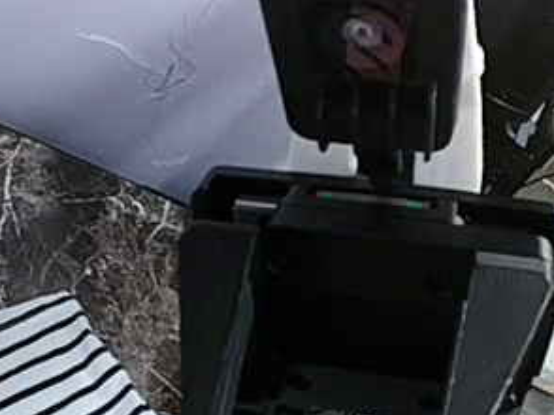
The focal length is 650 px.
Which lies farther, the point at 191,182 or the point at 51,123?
the point at 191,182

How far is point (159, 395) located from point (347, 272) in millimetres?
349

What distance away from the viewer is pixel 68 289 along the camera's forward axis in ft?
1.65

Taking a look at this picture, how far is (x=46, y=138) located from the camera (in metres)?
0.70

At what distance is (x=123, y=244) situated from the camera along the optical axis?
0.59 meters

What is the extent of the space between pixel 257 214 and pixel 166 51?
0.53m

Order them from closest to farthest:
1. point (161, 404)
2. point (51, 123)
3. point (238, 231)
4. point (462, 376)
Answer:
1. point (462, 376)
2. point (238, 231)
3. point (161, 404)
4. point (51, 123)

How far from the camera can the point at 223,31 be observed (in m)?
0.66

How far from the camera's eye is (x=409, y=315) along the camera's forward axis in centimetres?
17.2

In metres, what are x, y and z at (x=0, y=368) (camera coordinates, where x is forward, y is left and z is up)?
(0.405, 0.190, -0.105)

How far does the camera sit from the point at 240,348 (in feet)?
0.47

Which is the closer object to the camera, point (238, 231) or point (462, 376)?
point (462, 376)

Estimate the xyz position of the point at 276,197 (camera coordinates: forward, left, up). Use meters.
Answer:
(0.181, 0.000, 0.003)

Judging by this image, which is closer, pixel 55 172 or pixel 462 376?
pixel 462 376

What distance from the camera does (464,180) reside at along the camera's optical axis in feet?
0.68

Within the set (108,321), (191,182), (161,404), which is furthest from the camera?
(191,182)

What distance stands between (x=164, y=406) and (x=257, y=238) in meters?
0.35

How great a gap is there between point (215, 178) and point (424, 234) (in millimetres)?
61

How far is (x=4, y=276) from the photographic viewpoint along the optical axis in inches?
18.74

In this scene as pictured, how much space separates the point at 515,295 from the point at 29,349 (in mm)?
380

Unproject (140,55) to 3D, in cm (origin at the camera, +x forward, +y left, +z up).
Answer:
(66.2, 14.3, 16.1)

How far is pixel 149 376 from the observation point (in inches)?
18.93

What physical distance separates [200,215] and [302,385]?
0.06 m
